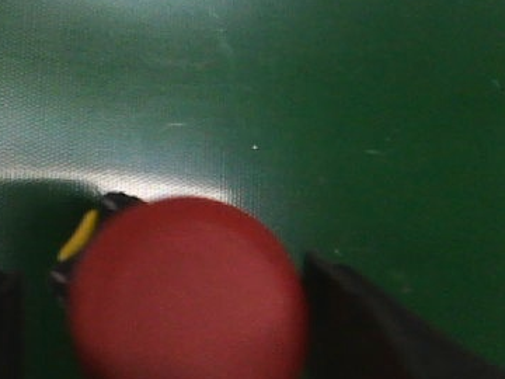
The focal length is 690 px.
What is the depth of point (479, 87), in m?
0.201
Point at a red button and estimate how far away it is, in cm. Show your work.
Position in the image: (190, 312)
Edge pixels: (76, 347), (304, 301)
Size in the image = sqrt((304 - 76)^2 + (347 - 301)^2) = 233 px
Physical size ≈ 3.8 cm
Distance from the camera = focal length * physical size / size in the image = 690 * 3.8 / 233 = 11.3 cm
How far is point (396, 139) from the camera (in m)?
0.197
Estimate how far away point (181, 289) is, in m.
0.108
